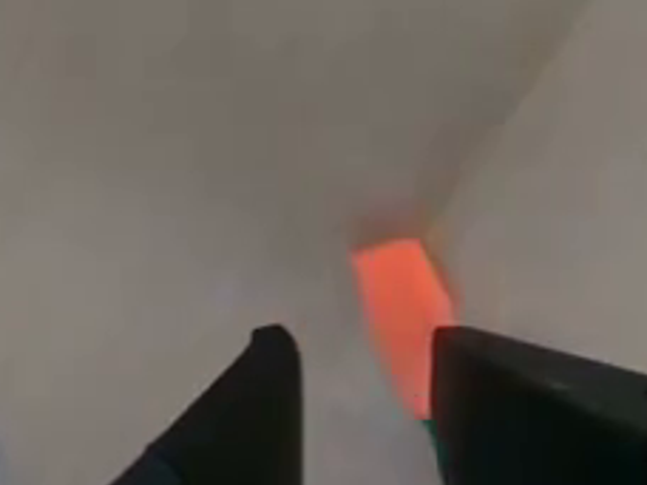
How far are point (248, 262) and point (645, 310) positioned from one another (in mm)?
54

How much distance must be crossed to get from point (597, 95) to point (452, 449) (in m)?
0.047

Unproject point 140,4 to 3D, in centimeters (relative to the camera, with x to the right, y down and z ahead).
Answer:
(-2.2, -2.9, 11.1)

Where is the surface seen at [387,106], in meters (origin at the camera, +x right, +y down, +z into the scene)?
(0.008, -0.017, 0.116)

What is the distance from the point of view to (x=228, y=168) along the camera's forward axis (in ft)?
0.395

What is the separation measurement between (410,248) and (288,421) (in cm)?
4.2

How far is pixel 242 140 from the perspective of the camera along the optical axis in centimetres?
11.8

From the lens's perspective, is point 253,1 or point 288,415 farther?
point 253,1

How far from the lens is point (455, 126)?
0.117 m

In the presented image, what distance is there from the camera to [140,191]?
12.2 centimetres

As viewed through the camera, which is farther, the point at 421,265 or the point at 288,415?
the point at 421,265

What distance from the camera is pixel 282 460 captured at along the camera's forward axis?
8.3cm

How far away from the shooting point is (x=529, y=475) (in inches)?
3.15

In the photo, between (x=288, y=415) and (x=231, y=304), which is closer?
(x=288, y=415)

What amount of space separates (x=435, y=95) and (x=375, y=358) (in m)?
0.039

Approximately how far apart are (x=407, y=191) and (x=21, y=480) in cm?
7.7

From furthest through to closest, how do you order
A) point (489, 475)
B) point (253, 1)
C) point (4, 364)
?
point (4, 364), point (253, 1), point (489, 475)

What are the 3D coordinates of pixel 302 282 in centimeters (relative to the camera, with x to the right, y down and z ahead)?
(-0.3, 0.5, 12.7)

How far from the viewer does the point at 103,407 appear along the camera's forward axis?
0.138 metres

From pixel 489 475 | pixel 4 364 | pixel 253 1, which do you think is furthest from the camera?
pixel 4 364

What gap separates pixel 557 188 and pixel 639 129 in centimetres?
1.2

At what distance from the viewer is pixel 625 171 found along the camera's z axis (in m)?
0.119

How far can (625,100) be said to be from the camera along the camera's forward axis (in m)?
0.115
